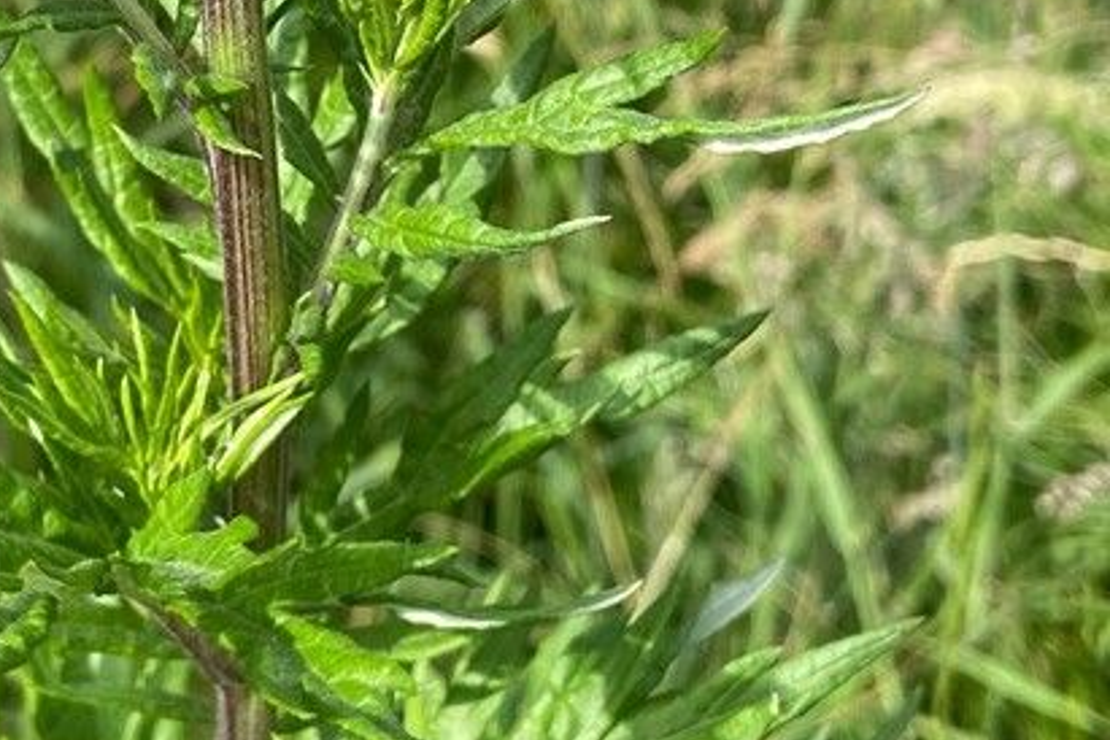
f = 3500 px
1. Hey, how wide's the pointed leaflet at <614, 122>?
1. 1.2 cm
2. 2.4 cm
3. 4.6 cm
1.
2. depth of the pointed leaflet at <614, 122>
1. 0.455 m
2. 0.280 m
1.
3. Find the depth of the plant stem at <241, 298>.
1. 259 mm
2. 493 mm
2.
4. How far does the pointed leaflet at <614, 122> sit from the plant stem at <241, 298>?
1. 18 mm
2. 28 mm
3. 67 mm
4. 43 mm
3.
